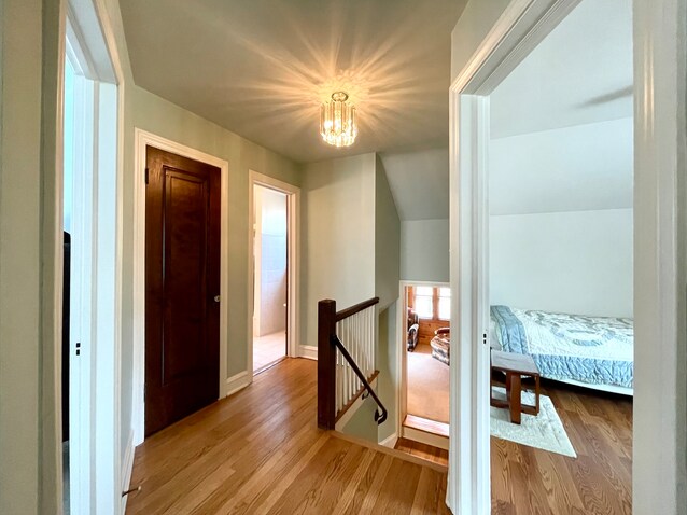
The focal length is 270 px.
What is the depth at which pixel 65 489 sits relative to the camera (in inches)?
57.4

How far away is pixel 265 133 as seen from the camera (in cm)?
264

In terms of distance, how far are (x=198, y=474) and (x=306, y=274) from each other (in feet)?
7.46

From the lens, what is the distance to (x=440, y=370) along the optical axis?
648 centimetres

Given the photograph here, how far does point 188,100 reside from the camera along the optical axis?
2074mm

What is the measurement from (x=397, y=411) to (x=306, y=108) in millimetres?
4393

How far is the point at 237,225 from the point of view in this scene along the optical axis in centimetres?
267

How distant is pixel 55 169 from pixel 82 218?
80cm

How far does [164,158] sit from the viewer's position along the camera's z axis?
6.75 ft

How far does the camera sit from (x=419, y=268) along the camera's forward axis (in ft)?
13.9

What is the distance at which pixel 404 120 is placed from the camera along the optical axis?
7.93 ft

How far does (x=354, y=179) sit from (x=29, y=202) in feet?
9.99

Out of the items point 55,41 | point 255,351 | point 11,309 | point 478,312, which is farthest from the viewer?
point 255,351

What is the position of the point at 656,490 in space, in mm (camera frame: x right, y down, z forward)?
(582, 434, 507)

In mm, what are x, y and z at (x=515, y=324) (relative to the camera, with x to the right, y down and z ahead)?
(1986, 779, 3152)

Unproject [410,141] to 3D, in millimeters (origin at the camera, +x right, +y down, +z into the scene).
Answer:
(710, -1221, 2879)

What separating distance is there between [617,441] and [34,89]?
349 cm

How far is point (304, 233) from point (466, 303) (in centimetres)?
262

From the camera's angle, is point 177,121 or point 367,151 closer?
point 177,121

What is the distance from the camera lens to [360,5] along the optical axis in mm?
1279

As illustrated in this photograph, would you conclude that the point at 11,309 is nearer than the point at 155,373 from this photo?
Yes

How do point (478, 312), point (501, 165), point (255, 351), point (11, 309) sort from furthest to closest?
point (255, 351)
point (501, 165)
point (478, 312)
point (11, 309)

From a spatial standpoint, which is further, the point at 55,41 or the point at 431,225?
the point at 431,225
